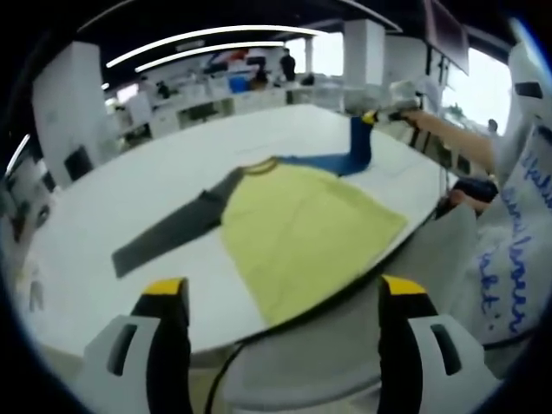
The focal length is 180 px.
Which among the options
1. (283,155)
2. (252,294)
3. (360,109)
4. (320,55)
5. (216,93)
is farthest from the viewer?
(320,55)

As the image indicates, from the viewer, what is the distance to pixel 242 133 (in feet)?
2.713

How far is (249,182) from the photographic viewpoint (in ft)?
1.652

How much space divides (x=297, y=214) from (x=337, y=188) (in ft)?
0.459

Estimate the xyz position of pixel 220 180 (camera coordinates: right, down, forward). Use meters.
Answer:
(-0.162, -0.076, 0.521)

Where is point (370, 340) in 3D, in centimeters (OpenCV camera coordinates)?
(14.7, 21.5, 20.8)

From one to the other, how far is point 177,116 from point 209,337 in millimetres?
2515

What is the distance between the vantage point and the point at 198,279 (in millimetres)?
297

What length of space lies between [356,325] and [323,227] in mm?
206

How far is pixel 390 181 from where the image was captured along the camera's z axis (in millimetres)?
483

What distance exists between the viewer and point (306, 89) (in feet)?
7.848

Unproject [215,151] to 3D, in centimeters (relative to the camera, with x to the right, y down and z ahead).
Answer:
(-24.4, -22.1, 69.2)

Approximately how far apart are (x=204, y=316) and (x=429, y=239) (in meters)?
0.494

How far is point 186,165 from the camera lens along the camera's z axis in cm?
62.5

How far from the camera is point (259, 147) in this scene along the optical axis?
0.689m

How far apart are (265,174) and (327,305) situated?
0.387 metres

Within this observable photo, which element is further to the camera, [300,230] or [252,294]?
[300,230]

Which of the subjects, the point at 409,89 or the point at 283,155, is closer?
the point at 409,89

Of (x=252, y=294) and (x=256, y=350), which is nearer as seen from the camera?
(x=256, y=350)

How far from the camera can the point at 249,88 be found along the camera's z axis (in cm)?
223.4

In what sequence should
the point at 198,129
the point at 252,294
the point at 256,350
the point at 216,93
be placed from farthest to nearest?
the point at 216,93, the point at 198,129, the point at 252,294, the point at 256,350

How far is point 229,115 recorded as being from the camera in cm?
257.1

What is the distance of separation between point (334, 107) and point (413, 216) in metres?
2.395
